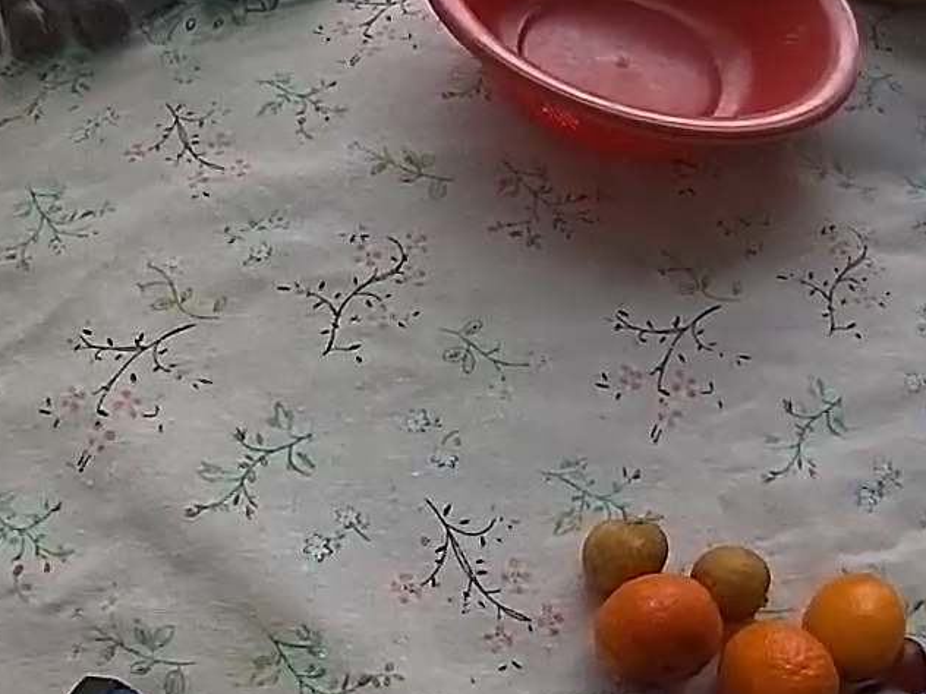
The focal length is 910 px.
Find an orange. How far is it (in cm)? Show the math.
Location: (654, 628)
Edge pixels: (596, 645), (720, 614)
Span in the image = √((720 − 596)² + (645 − 614)²) = 128 px
Real span ≈ 3.9 cm
Distance from the camera = focal length × real span ÷ span in the image = 910 × 3.9 ÷ 128 = 27.7 cm
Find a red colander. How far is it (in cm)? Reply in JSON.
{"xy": [629, 6], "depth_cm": 42.4}
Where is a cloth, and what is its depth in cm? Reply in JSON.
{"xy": [239, 371], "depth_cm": 31.1}
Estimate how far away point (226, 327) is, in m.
0.317
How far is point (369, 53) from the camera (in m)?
0.383
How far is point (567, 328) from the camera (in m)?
0.341
